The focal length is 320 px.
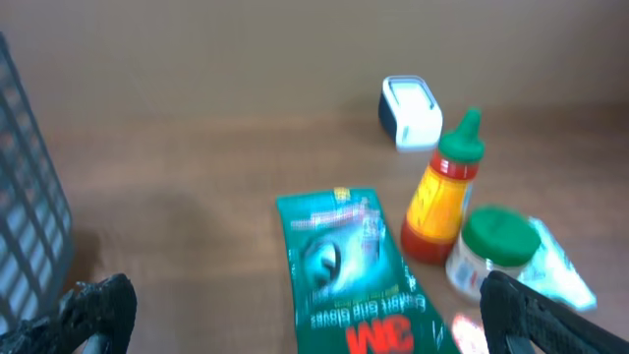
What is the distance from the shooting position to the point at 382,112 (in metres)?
0.617

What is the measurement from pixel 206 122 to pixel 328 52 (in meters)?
0.271

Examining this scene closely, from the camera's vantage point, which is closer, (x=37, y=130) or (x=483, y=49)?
(x=37, y=130)

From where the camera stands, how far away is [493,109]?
0.727 meters

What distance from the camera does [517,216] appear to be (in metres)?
0.320

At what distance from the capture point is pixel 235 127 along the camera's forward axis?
2.010 ft

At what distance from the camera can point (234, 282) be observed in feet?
1.130

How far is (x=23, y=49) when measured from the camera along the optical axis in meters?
0.515

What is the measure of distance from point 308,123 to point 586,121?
618 mm

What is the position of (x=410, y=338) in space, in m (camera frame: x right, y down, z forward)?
(0.081, 0.137, 0.270)

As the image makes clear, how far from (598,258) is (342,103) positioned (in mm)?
483

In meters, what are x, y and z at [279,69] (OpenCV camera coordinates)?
(-0.069, -0.208, 0.611)

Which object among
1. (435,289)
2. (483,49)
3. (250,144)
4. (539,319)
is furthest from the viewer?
(483,49)

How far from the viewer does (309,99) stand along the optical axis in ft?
2.161

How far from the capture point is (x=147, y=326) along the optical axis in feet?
0.990

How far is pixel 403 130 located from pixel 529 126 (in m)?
0.315

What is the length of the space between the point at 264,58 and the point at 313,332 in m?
0.485

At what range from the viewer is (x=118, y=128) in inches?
23.26

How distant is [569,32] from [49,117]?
105.6cm

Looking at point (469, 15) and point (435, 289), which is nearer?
point (435, 289)

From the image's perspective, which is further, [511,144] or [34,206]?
[511,144]

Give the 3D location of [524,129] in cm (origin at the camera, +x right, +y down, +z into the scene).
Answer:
(43.3, -10.1, 65.6)

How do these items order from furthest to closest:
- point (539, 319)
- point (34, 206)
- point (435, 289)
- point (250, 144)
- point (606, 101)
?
1. point (606, 101)
2. point (250, 144)
3. point (435, 289)
4. point (34, 206)
5. point (539, 319)
